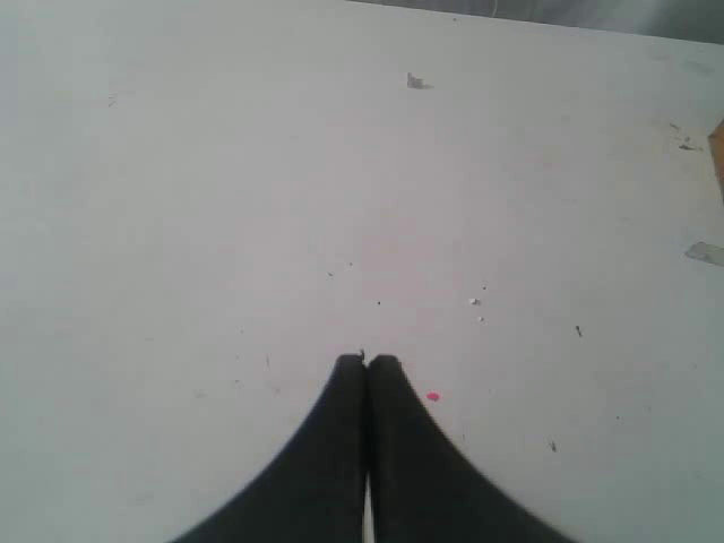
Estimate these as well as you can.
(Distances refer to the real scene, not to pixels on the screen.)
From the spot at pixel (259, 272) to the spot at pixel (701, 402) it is 24 centimetres.
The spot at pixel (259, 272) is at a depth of 32 centimetres.
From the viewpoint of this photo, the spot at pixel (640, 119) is 49 centimetres away.
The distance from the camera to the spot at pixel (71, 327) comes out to 28 centimetres.
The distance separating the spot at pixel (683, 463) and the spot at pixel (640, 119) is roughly 33 centimetres.
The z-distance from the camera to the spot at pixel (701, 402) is 27 centimetres.
